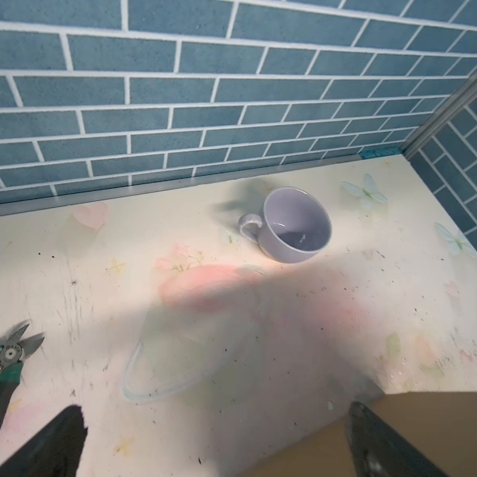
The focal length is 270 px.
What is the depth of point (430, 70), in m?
0.542
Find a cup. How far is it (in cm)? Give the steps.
Pixel: (292, 222)
Edges: (262, 249), (318, 202)
Size in the image = √((318 - 262)² + (249 - 202)²) = 73 px
Physical size ≈ 12.5 cm
Distance from the camera = focal length · physical size / size in the image = 270 · 12.5 / 73 = 46.2 cm
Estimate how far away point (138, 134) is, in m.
0.409
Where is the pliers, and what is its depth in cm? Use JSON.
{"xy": [6, 356], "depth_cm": 31.6}
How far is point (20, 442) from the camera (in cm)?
29.6
